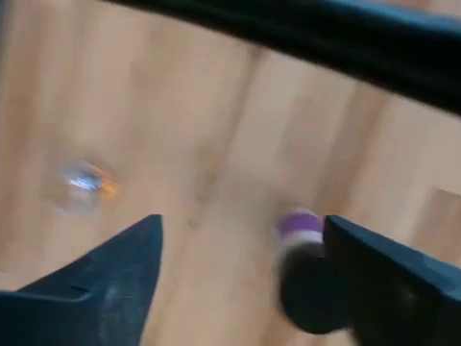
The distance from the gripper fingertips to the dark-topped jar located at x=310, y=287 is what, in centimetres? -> The gap is 7.9cm.
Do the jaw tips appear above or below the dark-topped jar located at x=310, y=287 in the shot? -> The jaw tips appear above the dark-topped jar located at x=310, y=287 in the shot.
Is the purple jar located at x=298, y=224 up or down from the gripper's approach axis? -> Go down.
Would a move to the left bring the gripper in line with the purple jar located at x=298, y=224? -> No.
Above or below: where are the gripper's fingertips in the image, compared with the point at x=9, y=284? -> In the image, the gripper's fingertips are above the point at x=9, y=284.
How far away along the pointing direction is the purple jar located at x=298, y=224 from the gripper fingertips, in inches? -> The purple jar located at x=298, y=224 is 4.0in ahead.
